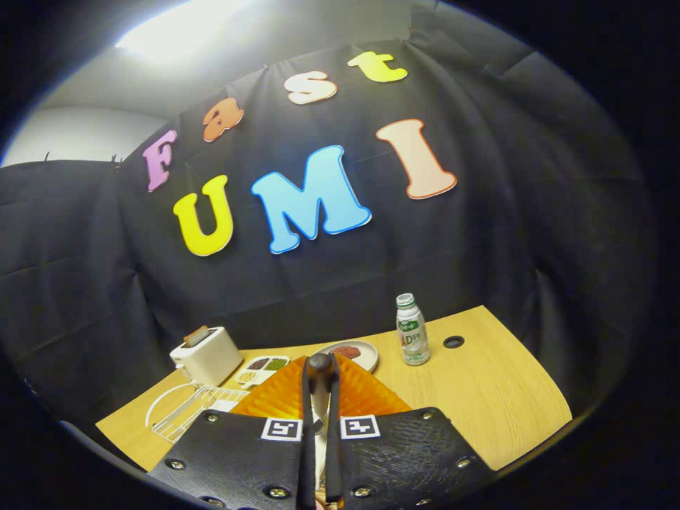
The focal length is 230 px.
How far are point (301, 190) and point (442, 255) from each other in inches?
19.57

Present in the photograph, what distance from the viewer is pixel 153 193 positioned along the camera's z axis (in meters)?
0.81

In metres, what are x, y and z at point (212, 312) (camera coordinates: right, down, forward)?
(-0.521, 0.266, 0.821)

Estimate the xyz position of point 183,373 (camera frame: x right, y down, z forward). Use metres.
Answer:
(-0.453, 0.398, 0.477)

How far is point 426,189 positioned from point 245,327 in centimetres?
84.4

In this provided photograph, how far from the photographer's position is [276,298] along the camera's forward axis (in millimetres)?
767

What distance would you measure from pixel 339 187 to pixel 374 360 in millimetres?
573

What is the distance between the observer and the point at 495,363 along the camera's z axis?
1.109 ft

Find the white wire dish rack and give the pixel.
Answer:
(180,415)

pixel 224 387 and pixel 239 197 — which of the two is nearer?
pixel 224 387

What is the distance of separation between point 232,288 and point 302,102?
86.5 centimetres

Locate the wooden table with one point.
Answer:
(499,404)

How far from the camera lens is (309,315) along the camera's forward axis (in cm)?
74.9

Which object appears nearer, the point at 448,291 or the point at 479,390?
the point at 479,390

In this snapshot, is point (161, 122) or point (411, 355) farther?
point (161, 122)

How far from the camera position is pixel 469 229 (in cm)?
62.6

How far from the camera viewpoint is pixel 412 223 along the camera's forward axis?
25.90 inches

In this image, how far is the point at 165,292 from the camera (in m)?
0.85

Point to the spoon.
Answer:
(320, 364)

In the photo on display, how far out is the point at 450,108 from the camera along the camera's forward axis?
0.59 meters

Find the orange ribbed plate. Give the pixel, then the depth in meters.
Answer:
(278, 400), 0.079 meters

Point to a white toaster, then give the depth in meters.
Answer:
(208, 353), 0.551 meters

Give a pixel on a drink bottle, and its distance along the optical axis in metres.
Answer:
[411, 341], 0.429 metres
